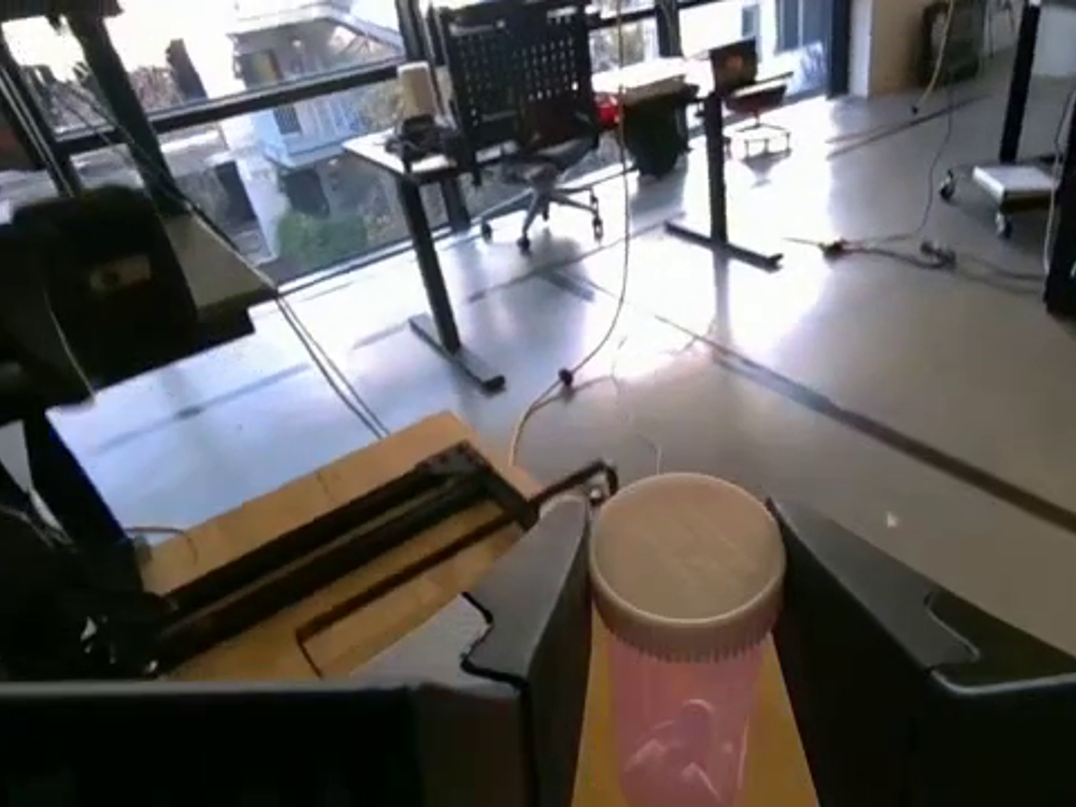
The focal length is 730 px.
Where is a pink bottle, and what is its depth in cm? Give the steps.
Position in the image: (687, 550)
Edges: (610, 639), (763, 639)
Span in the image = 763 - 610 = 153 px
True span ≈ 1.9 cm
Distance from the camera = focal length · true span / span in the image = 730 · 1.9 / 153 = 9.1 cm
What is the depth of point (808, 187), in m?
3.691
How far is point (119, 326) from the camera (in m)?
0.263
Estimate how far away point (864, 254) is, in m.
3.032
